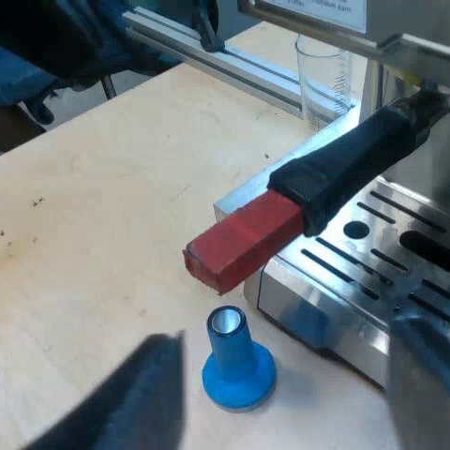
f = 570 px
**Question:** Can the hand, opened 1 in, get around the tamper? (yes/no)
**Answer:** no

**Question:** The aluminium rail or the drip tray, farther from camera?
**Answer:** the aluminium rail

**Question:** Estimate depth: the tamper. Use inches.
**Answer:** 14.3 in

